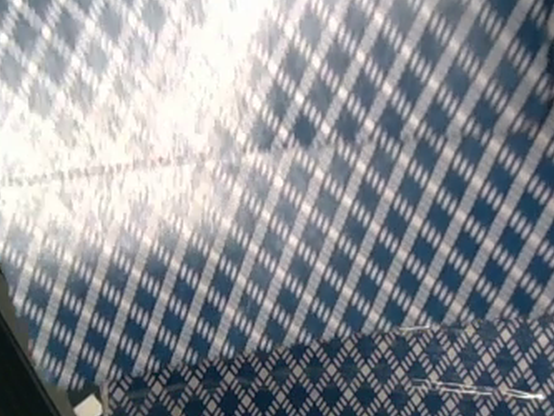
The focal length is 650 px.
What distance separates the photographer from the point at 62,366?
74 mm

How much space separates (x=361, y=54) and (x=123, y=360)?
0.04m

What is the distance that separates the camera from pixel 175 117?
0.07 m

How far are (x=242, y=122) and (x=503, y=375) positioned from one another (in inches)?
1.49

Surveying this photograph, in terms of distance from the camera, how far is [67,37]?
6.4cm

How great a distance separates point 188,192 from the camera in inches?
2.71

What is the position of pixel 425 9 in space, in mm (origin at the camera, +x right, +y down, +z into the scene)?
(14, -19, 60)

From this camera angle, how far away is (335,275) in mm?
68

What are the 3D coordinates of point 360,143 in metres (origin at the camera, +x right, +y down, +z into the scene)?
(0.009, -0.006, 0.065)

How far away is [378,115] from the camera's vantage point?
0.07 metres

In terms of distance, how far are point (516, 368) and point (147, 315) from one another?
4.0 centimetres

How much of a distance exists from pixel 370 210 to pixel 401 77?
1.4 cm

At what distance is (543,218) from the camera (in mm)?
63

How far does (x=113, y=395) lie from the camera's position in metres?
0.07

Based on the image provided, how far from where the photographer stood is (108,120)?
0.221 feet

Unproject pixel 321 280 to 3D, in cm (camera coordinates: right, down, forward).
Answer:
(0.5, 0.8, 6.8)
